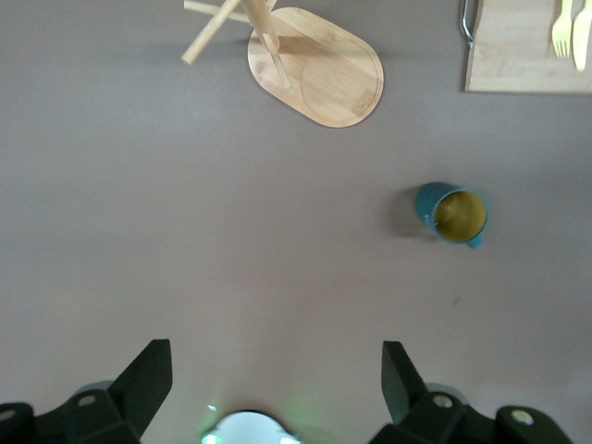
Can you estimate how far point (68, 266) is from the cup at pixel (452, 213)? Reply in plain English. The direct distance between the cup at pixel (452, 213) and point (68, 266) works out to 0.687m.
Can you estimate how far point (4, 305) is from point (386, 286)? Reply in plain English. The direct distance between point (386, 286) and point (4, 305) works out to 0.720m.
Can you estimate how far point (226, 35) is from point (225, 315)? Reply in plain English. The direct distance between point (225, 315) and point (226, 35) works out to 0.478m.
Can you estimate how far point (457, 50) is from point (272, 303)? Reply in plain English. The direct distance between point (272, 303) and point (457, 50) works out to 0.518m.
